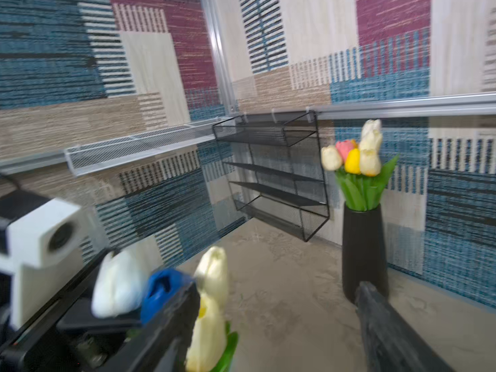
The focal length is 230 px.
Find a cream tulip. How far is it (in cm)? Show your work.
Pixel: (331, 157)
Opposite edges: (328, 146), (334, 170)
Apparent span = sqrt((334 - 328)**2 + (170 - 146)**2) = 25 px
Physical span ~ 4.4 cm
Distance = focal length * physical span / apparent span = 230 * 4.4 / 25 = 40.5 cm
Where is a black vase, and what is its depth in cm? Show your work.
Pixel: (364, 266)
Opposite edges: (342, 254), (385, 251)
Apparent span = sqrt((385 - 342)**2 + (254 - 251)**2) = 43 px
Physical span ~ 8.3 cm
Distance = focal length * physical span / apparent span = 230 * 8.3 / 43 = 44.4 cm
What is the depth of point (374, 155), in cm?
36.1
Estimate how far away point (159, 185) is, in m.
0.72
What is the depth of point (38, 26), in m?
0.51
